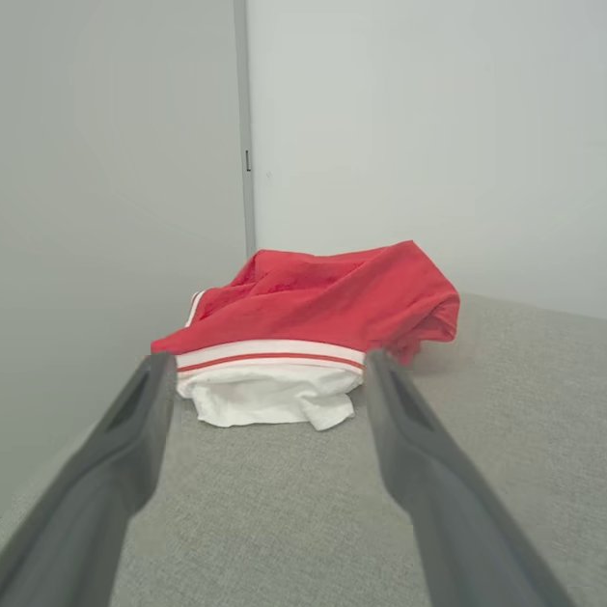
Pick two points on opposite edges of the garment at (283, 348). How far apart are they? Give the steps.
Actual span: about 20.7 cm
Opposite edges: (195, 409), (423, 252)
Span in the image = sqrt((423 - 195)^2 + (409 - 252)^2) = 277 px
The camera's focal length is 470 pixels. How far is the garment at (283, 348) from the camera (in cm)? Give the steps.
Distance from the camera = focal length * actual span / span in the image = 470 * 20.7 / 277 = 35.1 cm
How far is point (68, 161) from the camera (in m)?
0.567
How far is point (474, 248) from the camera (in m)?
0.732
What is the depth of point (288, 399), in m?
0.333
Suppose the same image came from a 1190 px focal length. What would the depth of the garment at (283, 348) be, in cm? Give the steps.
Distance from the camera = focal length * actual span / span in the image = 1190 * 20.7 / 277 = 88.9 cm
